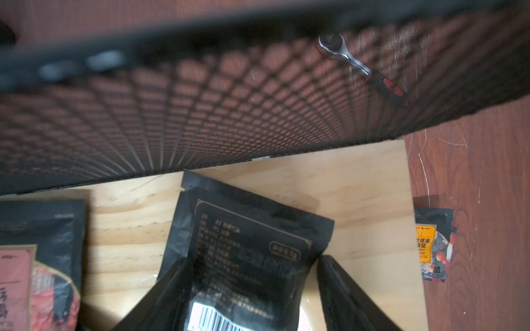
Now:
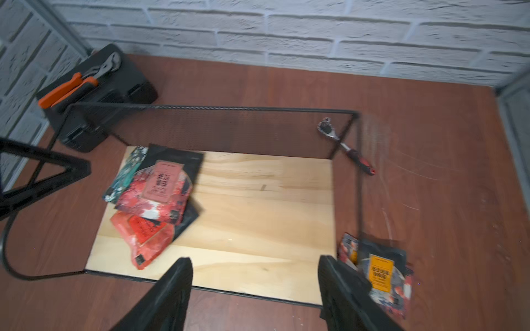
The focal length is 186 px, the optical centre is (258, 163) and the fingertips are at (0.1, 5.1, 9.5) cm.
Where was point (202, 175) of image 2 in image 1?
[101, 249]
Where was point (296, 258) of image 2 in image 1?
out of view
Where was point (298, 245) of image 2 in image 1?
out of view
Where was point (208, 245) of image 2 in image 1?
out of view
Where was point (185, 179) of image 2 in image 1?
[52, 282]
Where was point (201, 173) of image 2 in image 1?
[98, 243]
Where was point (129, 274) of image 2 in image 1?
out of view
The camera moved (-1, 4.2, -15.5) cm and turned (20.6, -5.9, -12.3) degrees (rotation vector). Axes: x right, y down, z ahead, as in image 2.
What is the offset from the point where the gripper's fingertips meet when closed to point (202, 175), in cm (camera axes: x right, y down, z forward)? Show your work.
Match in image 1: (101, 249)
Lens distortion: small
Corrected for the turn = (101, 249) rotated by (-20.6, 5.9, 12.3) degrees = (78, 293)
Parallax in x = 78 - 202 = -124 px
Pixels from centre = 78 - 258 = -180 px
Depth = (focal length * move right - pixels from centre * move ahead) / parallax = (186 * (-1) - (-180) * (-15.5)) / (-124) = (-186 - 2790) / (-124) = -2976 / (-124) = 24.0 cm
Right of the camera: about -7.2 cm
Down from the camera: about 1.4 cm
From the fingertips = (right, down, depth) - fingertips = (-7.2, 1.4, 24.0) - (0.1, 5.1, 9.5) = (-7.3, -3.7, 14.5) cm
If I closed now, would that point be between the fingertips? no
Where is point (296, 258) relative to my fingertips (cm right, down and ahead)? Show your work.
Match in image 1: out of view, so can't triangulate
Depth: about 20.2 cm
Right of the camera: about 4.1 cm
Down from the camera: about 9.6 cm
From the fingertips = (right, down, depth) - fingertips = (4.1, 9.6, 20.2) - (0.1, 5.1, 9.5) = (4.0, 4.5, 10.7) cm
If I closed now, would that point be between the fingertips? no
